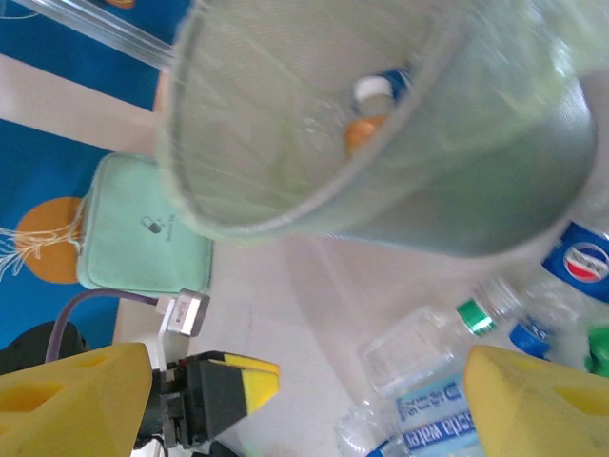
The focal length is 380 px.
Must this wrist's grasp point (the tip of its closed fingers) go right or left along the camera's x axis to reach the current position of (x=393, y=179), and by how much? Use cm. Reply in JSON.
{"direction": "right", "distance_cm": 3.8}

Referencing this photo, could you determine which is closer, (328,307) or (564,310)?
(564,310)

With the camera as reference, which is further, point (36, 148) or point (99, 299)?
point (99, 299)

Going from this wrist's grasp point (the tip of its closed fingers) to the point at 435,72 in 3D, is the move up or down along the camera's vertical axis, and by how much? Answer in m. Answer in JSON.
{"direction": "up", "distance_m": 0.087}

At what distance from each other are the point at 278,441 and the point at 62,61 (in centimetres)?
75.6

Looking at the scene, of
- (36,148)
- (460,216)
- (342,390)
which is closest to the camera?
(460,216)

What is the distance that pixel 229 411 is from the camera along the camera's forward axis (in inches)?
11.55

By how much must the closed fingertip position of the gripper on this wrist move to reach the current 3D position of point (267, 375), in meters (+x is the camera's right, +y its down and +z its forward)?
(-0.031, 0.090, 0.219)

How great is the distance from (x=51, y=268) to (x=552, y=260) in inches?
29.57

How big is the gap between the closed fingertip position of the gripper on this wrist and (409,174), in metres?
0.10

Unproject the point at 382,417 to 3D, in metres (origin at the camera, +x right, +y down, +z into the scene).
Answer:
(0.085, 0.201, 0.396)

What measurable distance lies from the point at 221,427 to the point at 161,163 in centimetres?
21.0

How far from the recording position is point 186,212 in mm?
240

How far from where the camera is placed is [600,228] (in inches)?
10.43

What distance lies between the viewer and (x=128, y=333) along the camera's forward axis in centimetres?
75.6

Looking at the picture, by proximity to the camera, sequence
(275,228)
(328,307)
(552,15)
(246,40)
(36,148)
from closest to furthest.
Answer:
1. (552,15)
2. (275,228)
3. (246,40)
4. (328,307)
5. (36,148)

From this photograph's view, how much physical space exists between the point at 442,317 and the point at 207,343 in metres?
0.50

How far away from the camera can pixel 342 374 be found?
47.7cm

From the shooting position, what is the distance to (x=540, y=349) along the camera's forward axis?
0.30 meters

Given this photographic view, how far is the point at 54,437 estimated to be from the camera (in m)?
0.06

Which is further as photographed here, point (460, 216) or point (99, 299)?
point (99, 299)

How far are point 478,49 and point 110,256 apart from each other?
651mm

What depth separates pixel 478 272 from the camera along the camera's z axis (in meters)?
0.38

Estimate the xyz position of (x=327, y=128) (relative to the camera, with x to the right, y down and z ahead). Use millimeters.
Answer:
(27, -108, 401)

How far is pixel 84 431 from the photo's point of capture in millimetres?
68

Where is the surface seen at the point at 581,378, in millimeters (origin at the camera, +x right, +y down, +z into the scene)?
(55, 30, 73)

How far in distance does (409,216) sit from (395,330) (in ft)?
0.66
